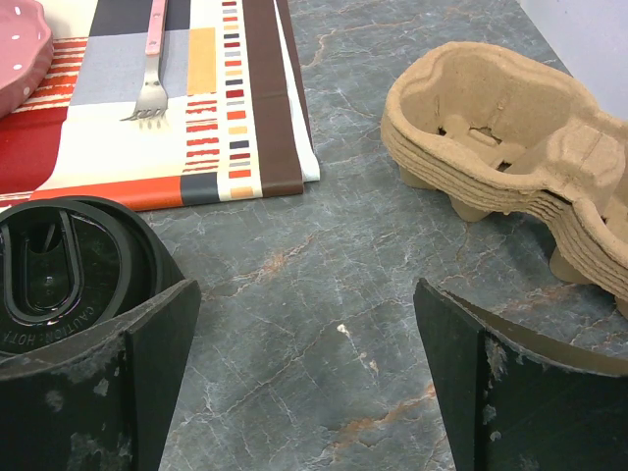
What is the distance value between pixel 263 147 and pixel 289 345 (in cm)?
14.4

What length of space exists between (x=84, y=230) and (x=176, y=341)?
0.074 meters

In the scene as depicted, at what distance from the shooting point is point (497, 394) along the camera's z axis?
86 millimetres

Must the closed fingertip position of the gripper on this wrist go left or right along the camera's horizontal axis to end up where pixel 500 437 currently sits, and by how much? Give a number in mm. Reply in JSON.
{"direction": "right", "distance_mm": 44}

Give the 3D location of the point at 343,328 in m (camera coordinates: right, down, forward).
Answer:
(0.017, 0.050, 0.211)

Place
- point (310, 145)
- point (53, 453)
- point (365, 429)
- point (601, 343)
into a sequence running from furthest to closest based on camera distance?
point (310, 145) > point (601, 343) > point (365, 429) > point (53, 453)

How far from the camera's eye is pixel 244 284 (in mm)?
225

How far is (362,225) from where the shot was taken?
246 mm

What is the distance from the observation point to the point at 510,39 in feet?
1.160

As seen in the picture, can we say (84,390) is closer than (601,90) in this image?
Yes

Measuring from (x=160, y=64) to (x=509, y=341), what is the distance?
1.120 ft

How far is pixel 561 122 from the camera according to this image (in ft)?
0.733

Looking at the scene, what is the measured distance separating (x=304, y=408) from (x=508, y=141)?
20.7cm

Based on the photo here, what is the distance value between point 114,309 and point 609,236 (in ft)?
0.706

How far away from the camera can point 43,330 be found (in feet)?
0.480

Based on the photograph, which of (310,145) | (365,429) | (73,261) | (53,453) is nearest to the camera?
(53,453)

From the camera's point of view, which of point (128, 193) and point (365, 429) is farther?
point (128, 193)

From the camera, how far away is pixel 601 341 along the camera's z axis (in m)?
0.207

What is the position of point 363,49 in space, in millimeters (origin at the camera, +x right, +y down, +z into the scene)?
(46, -168, 344)

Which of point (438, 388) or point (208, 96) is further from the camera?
point (208, 96)

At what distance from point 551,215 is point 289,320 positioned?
0.148m

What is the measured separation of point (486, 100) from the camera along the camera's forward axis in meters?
0.246

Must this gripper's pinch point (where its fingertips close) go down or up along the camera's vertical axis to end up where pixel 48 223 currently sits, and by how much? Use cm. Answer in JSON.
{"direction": "up", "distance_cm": 2.6}

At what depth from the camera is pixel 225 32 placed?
0.355m

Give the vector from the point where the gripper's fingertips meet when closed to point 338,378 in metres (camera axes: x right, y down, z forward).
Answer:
(0.015, 0.052, 0.048)

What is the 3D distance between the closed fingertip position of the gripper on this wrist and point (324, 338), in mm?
69

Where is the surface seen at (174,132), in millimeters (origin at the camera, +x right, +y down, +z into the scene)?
(-103, -77, 285)
